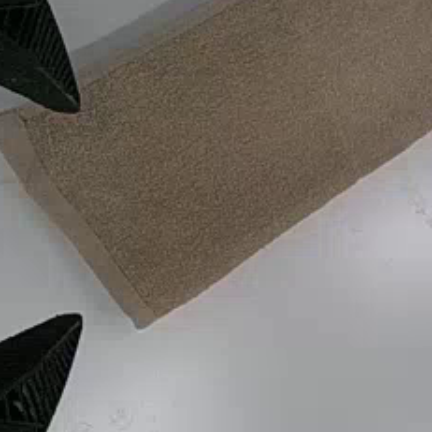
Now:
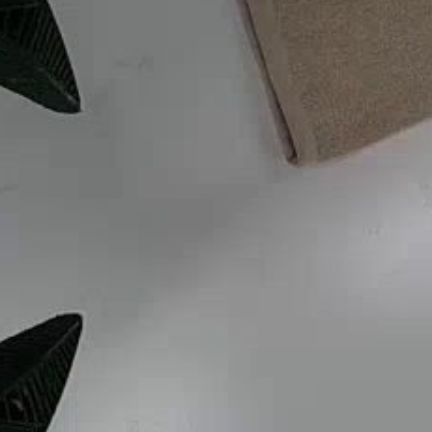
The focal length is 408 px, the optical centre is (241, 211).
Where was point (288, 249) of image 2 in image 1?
[273, 245]
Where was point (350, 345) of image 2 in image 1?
[332, 338]
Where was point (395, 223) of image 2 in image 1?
[378, 222]
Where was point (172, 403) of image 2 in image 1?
[158, 388]
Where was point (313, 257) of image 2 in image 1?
[296, 253]
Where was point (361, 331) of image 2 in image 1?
[343, 326]
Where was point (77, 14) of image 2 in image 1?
[71, 17]
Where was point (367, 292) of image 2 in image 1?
[349, 288]
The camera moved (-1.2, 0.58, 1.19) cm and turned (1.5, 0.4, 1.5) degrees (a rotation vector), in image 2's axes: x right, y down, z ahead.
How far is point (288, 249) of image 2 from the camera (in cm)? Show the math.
Same point in image 1: (273, 245)
Lens distortion: small
Corrected for the turn = (273, 245) rotated by (-1.5, -0.4, -1.5) degrees = (271, 255)
Disparity in x = 271 - 288 = -17 px
Pixels from centre = 271 - 241 = 30 px
Depth = (focal length * move right - pixels from centre * move ahead) / disparity = (408 * (-1.2) - 30 * 1.19) / (-17) = (-489.6 - 35.7) / (-17) = -525.3 / (-17) = 30.9 cm
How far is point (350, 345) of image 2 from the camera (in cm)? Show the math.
Same point in image 1: (332, 338)
Lens distortion: small
Corrected for the turn = (332, 338) rotated by (-1.5, -0.4, -1.5) degrees = (333, 347)
Disparity in x = 333 - 350 = -17 px
Pixels from centre = 333 - 241 = 92 px
Depth = (focal length * move right - pixels from centre * move ahead) / disparity = (408 * (-1.2) - 92 * 1.19) / (-17) = (-489.6 - 109.48) / (-17) = -599.08 / (-17) = 35.2 cm
